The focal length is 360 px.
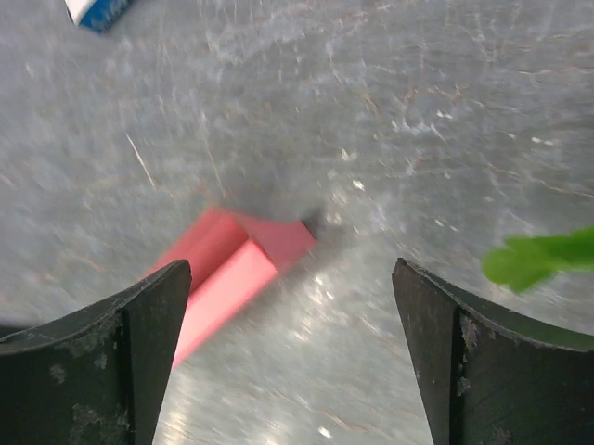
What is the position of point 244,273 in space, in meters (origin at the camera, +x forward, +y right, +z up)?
(0.226, -0.032, -0.031)

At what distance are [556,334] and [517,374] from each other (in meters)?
0.014

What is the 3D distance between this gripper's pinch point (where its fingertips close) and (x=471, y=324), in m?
0.078

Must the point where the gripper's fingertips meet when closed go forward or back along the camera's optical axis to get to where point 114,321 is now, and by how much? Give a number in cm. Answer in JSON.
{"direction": "back", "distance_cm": 6.1}

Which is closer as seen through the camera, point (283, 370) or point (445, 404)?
point (445, 404)

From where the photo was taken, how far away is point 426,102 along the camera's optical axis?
0.827 ft

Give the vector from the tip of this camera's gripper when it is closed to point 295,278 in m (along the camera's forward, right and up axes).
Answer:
(0.152, 0.002, -0.028)

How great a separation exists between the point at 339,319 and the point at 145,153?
0.254 m

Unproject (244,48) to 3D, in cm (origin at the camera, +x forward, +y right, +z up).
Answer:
(31.4, -4.4, 15.2)

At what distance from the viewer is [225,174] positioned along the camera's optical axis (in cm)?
32.8

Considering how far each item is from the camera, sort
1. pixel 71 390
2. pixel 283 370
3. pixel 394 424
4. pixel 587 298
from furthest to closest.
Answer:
pixel 283 370, pixel 394 424, pixel 587 298, pixel 71 390

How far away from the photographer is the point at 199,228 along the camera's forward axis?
344mm

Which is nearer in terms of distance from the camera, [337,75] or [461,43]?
[461,43]

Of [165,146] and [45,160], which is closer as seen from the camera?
[165,146]

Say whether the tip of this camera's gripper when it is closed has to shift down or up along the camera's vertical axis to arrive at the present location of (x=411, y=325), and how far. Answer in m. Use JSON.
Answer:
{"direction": "down", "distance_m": 0.018}

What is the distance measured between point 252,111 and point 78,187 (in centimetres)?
24.8

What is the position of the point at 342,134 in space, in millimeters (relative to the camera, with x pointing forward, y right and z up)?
(279, 36, 68)

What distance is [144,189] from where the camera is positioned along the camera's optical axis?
373 mm

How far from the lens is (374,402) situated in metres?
0.277

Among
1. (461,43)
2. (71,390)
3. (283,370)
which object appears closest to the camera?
(71,390)

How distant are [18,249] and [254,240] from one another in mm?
434

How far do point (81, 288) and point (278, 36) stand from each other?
1.170ft

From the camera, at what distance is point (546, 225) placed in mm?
224

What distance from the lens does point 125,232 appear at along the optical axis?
1.273 ft

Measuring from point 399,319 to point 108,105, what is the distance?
0.367 meters

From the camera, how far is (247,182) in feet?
1.044

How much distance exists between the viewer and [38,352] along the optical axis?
0.205 ft
